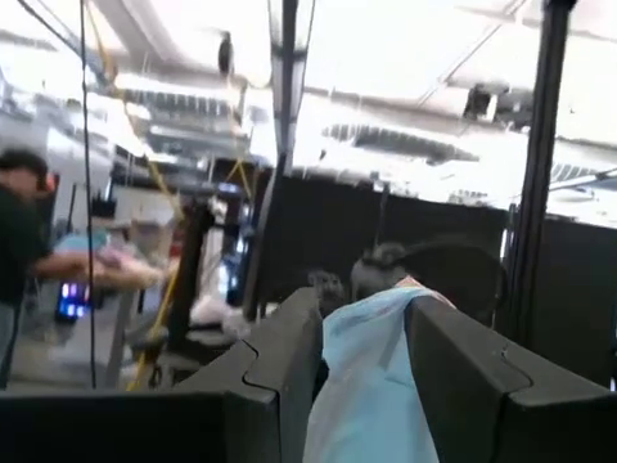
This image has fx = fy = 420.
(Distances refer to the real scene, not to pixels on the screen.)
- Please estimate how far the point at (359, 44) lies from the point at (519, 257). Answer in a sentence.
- The point at (359, 44) and the point at (519, 257) sit about 291 cm from each other.
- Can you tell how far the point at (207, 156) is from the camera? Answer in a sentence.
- From the viewpoint of this photo, the point at (207, 156) is 490 cm away.
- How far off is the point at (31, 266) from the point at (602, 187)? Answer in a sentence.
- The distance from the point at (602, 187) to the point at (31, 266) is 449 cm.
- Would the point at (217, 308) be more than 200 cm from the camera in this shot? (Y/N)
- N
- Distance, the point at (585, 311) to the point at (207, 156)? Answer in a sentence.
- The distance separating the point at (585, 311) and the point at (207, 156) is roughly 401 cm.
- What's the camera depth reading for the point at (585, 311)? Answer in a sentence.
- In this image, the depth of the point at (585, 311) is roughly 270 cm.
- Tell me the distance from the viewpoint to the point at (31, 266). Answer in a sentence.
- The camera's distance to the point at (31, 266) comes out to 215 cm.
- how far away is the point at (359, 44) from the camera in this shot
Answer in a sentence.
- The point at (359, 44) appears at a camera distance of 320 cm.
